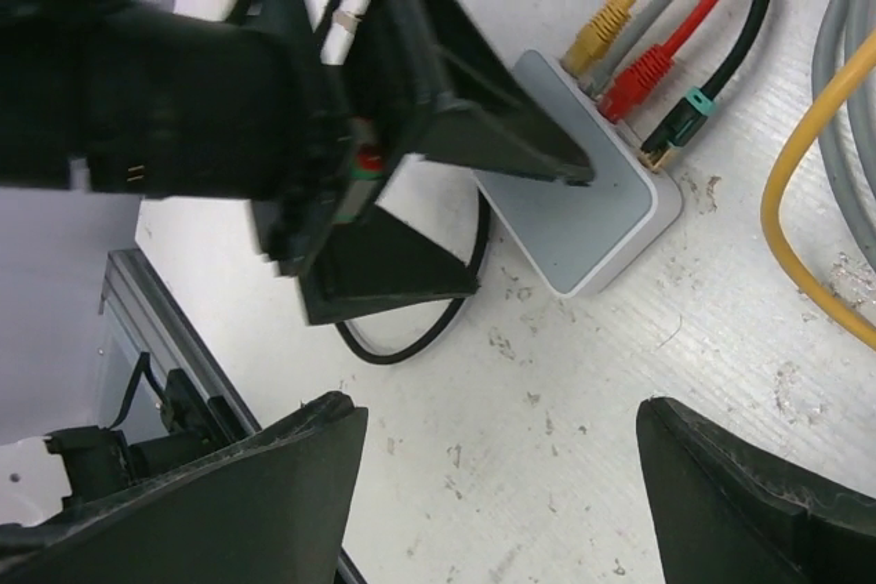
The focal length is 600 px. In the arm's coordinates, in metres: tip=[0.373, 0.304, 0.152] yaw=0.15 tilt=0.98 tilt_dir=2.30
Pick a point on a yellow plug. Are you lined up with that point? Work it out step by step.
Yellow plug: at (598, 35)
Spot straight below the gripper: (707, 346)
Offset right in the image ≈ -0.044 m
Offset up in the image ≈ 0.132 m
Image right, in the arm's axes = (cos(yaw), sin(yaw)) = (cos(0.15), sin(0.15)) = (0.989, 0.149)
Image up, in the arm's axes = (-sin(yaw), cos(yaw)) = (-0.149, 0.989)
Move = offset right · image right + offset up · image up = -0.044 · (0.989, 0.149) + 0.132 · (-0.149, 0.989) = (-0.063, 0.124) m
Target = tip + move = (0.373, 0.304) + (-0.063, 0.124) = (0.310, 0.428) m
Length of the move = √((-0.063)² + 0.124²) = 0.139 m
Lined up (within 0.02 m)? 0.139 ≥ 0.02, so no
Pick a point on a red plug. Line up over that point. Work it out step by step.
Red plug: at (638, 79)
Spot straight below the gripper: (707, 346)
Offset right in the image ≈ -0.026 m
Offset up in the image ≈ 0.111 m
Image right, in the arm's axes = (cos(yaw), sin(yaw)) = (cos(0.15), sin(0.15)) = (0.989, 0.149)
Image up, in the arm's axes = (-sin(yaw), cos(yaw)) = (-0.149, 0.989)
Move = offset right · image right + offset up · image up = -0.026 · (0.989, 0.149) + 0.111 · (-0.149, 0.989) = (-0.042, 0.106) m
Target = tip + move = (0.373, 0.304) + (-0.042, 0.106) = (0.331, 0.410) m
Length of the move = √((-0.042)² + 0.106²) = 0.114 m
Lined up to begin with (within 0.02 m)? 0.114 ≥ 0.02, so no
